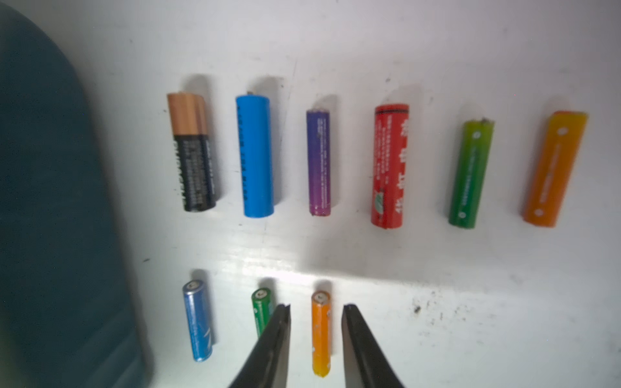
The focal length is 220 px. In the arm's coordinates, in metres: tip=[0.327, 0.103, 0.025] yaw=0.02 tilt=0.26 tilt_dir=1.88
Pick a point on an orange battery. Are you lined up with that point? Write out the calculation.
Orange battery: pixel (568, 123)
Spot straight below the gripper: (314, 290)
Offset right in the image ≈ 0.097 m
Offset up in the image ≈ 0.077 m
Image right, in the arm's axes = (cos(yaw), sin(yaw)) = (cos(0.02), sin(0.02)) = (1.000, 0.020)
Image up, in the arm's axes = (-sin(yaw), cos(yaw)) = (-0.020, 1.000)
Move = offset right × image right + offset up × image up = 0.097 × (1.000, 0.020) + 0.077 × (-0.020, 1.000) = (0.095, 0.079) m
Goal = tip + move = (0.327, 0.103) + (0.095, 0.079) = (0.422, 0.182) m
Length of the move = √(0.095² + 0.079²) = 0.124 m
Lined up (within 0.02 m)? 0.124 ≥ 0.02, so no
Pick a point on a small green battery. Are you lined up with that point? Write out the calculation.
Small green battery: pixel (477, 130)
Spot straight below the gripper: (314, 290)
Offset right in the image ≈ 0.065 m
Offset up in the image ≈ 0.075 m
Image right, in the arm's axes = (cos(yaw), sin(yaw)) = (cos(0.02), sin(0.02)) = (1.000, 0.020)
Image up, in the arm's axes = (-sin(yaw), cos(yaw)) = (-0.020, 1.000)
Move = offset right × image right + offset up × image up = 0.065 × (1.000, 0.020) + 0.075 × (-0.020, 1.000) = (0.064, 0.076) m
Goal = tip + move = (0.327, 0.103) + (0.064, 0.076) = (0.391, 0.179) m
Length of the move = √(0.064² + 0.076²) = 0.099 m
Lined up (within 0.02 m)? 0.099 ≥ 0.02, so no
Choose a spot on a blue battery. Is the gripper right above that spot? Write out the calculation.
Blue battery: pixel (253, 105)
Spot straight below the gripper: (314, 290)
Offset right in the image ≈ -0.024 m
Offset up in the image ≈ 0.083 m
Image right, in the arm's axes = (cos(yaw), sin(yaw)) = (cos(0.02), sin(0.02)) = (1.000, 0.020)
Image up, in the arm's axes = (-sin(yaw), cos(yaw)) = (-0.020, 1.000)
Move = offset right × image right + offset up × image up = -0.024 × (1.000, 0.020) + 0.083 × (-0.020, 1.000) = (-0.026, 0.083) m
Goal = tip + move = (0.327, 0.103) + (-0.026, 0.083) = (0.301, 0.186) m
Length of the move = √((-0.026)² + 0.083²) = 0.087 m
Lined up (within 0.02 m)? 0.087 ≥ 0.02, so no
